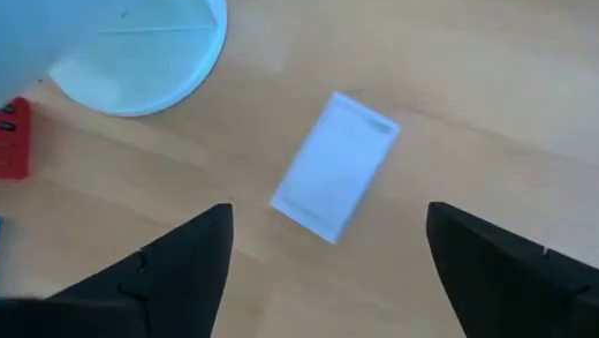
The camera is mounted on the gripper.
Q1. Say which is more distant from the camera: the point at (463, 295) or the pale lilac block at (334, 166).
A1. The pale lilac block at (334, 166) is further away.

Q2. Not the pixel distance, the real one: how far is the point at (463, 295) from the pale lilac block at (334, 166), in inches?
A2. They're about 4 in apart.

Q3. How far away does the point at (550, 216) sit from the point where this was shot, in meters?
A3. Around 0.18 m.

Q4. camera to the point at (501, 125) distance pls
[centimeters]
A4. Maybe 18 cm.

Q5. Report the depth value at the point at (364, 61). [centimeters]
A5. The point at (364, 61) sits about 19 cm away.

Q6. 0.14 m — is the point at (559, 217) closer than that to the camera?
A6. no

